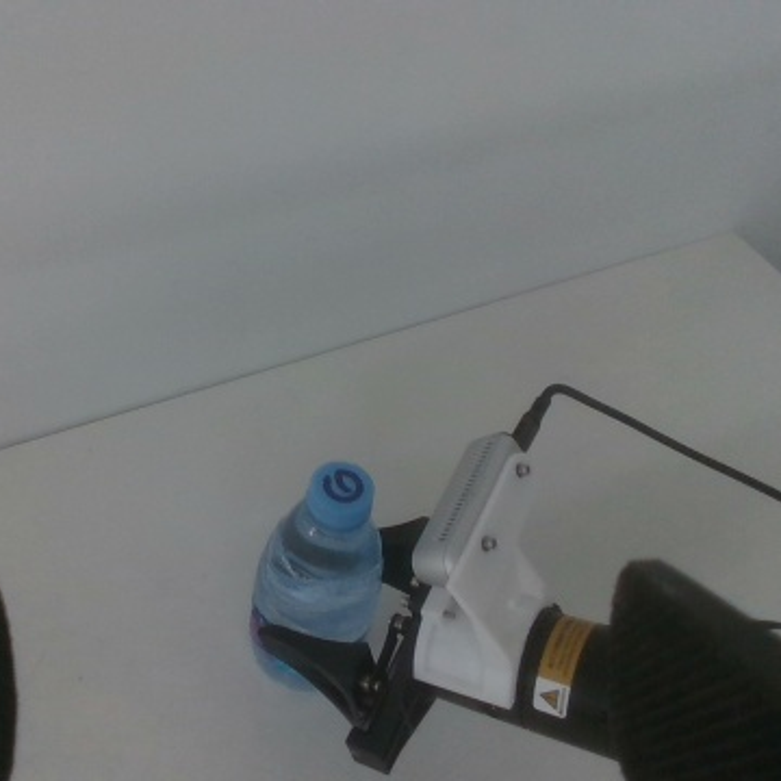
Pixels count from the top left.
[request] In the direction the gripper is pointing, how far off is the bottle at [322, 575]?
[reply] 0.312 metres.
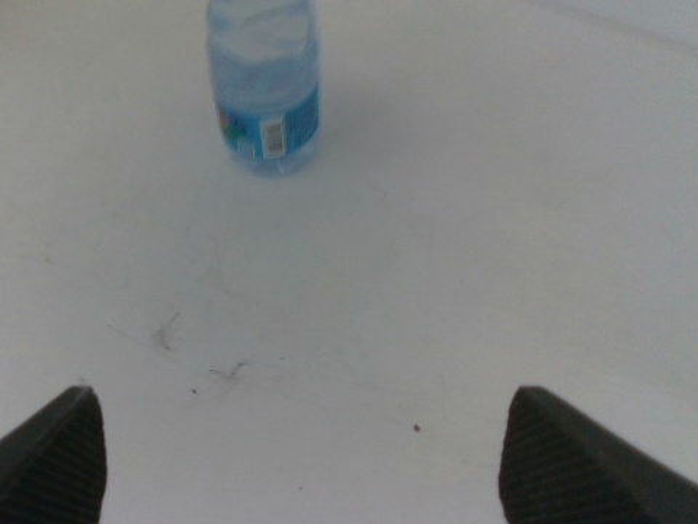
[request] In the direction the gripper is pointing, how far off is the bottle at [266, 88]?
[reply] 0.273 metres.
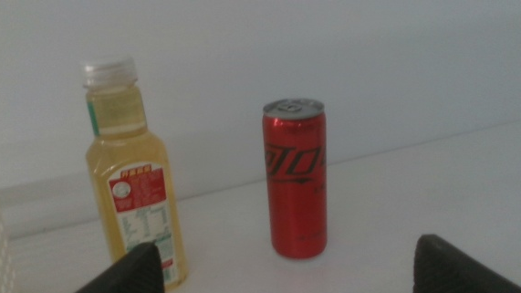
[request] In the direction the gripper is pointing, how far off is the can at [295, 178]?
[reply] 0.230 metres.
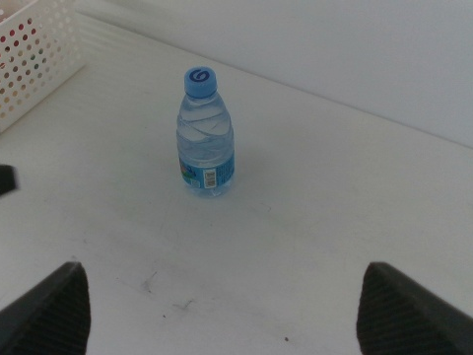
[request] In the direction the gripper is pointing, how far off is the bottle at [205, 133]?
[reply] 0.345 metres.
